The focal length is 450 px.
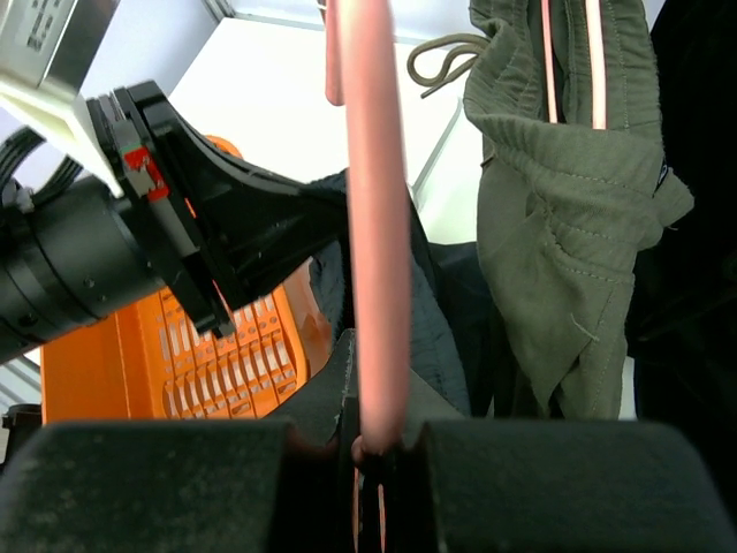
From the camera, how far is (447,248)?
568mm

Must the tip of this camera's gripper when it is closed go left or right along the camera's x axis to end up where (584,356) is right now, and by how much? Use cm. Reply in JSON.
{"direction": "right", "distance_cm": 7.9}

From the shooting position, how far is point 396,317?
64 millimetres

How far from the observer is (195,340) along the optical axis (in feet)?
1.991

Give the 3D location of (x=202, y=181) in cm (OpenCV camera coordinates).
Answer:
(-6.9, -4.0, 18.1)

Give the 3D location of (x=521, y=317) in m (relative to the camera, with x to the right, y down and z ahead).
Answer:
(0.066, 0.016, 0.201)

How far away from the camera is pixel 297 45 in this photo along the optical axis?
0.792 m

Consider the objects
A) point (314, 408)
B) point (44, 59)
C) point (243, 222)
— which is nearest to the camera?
point (314, 408)

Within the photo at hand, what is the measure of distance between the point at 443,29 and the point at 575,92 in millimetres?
490

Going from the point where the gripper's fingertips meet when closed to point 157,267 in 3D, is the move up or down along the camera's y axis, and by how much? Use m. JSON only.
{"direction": "up", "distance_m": 0.025}

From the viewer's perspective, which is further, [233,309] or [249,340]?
[249,340]

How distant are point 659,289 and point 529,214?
0.193 meters

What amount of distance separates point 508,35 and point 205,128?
647 mm

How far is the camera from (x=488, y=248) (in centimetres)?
26.1

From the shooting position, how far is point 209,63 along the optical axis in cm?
82.9

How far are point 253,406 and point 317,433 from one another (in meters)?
0.519

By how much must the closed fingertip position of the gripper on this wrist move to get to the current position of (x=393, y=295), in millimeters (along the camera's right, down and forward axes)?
(5, -17, -87)

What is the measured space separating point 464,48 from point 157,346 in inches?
21.44

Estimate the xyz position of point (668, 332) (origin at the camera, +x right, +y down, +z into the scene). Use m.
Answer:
(0.225, 0.039, 0.340)

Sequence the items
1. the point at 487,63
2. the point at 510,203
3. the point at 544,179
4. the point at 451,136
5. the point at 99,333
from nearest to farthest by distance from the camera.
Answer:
the point at 544,179
the point at 487,63
the point at 510,203
the point at 99,333
the point at 451,136

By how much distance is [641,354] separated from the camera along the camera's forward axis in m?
0.386

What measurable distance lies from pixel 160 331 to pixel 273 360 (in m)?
0.183

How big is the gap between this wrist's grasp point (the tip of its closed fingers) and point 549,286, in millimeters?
84

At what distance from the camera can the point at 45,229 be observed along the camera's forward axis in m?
0.170

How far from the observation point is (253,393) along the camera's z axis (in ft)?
1.828

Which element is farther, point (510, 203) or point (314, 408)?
point (510, 203)
